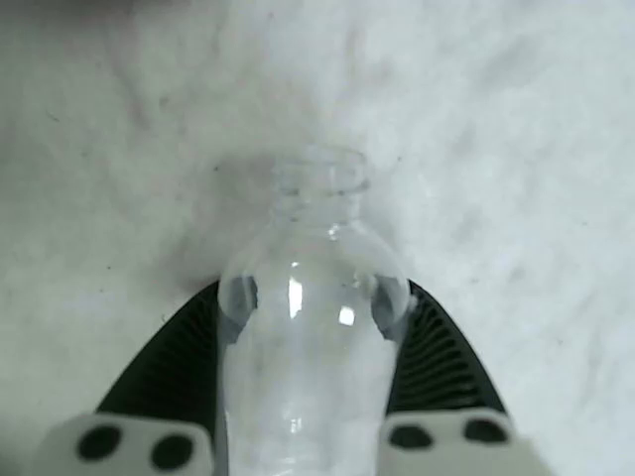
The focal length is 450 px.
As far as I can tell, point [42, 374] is 5.5 inches from the camera.
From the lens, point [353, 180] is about 5.2 inches away.
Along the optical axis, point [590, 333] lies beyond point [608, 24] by 1.1 inches.
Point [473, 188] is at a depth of 5.3 inches.
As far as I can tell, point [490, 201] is 5.4 inches from the camera.
